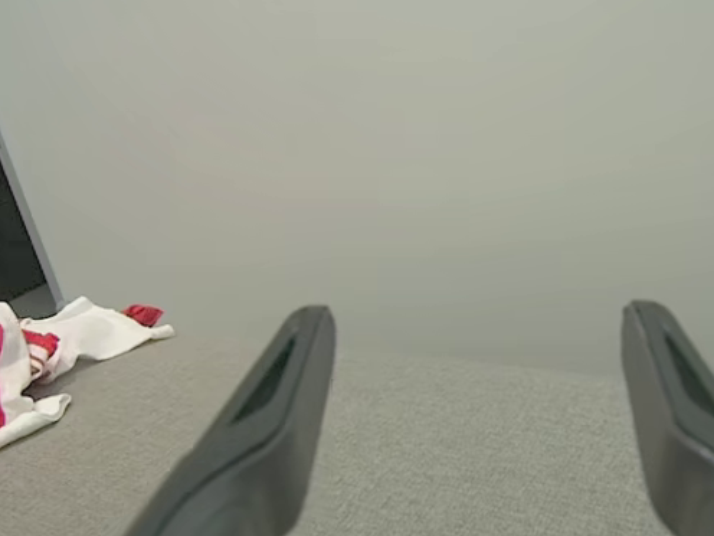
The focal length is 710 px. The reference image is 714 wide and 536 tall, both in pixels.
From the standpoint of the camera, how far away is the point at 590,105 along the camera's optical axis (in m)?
0.588

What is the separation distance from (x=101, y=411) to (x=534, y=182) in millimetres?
401

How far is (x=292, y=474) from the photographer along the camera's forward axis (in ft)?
0.277

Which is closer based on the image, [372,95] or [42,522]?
[42,522]

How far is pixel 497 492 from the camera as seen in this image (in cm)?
30.8

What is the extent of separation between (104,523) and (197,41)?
568mm

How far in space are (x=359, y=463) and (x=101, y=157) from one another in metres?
0.707

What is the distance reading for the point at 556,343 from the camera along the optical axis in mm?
697

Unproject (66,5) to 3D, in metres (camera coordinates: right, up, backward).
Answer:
(-0.327, 0.300, -0.865)

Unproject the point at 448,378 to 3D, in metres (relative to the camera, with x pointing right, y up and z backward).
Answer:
(0.057, -0.069, -0.438)

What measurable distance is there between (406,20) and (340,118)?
12.6cm

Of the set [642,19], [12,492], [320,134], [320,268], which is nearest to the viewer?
[12,492]

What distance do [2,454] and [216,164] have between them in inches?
18.21

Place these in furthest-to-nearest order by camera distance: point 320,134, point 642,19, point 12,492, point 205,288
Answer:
point 205,288 → point 320,134 → point 642,19 → point 12,492

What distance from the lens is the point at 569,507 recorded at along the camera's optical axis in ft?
0.949

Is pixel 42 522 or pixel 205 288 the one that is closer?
pixel 42 522

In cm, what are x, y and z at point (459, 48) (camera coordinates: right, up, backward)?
(9.3, 19.8, -63.3)

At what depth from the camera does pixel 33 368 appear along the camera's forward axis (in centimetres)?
50.4

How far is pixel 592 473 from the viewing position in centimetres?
31.0

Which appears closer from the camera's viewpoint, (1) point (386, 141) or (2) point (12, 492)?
(2) point (12, 492)

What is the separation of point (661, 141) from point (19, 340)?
1.650 feet

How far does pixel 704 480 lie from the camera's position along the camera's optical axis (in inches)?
2.83

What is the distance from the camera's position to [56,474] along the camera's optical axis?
1.327ft
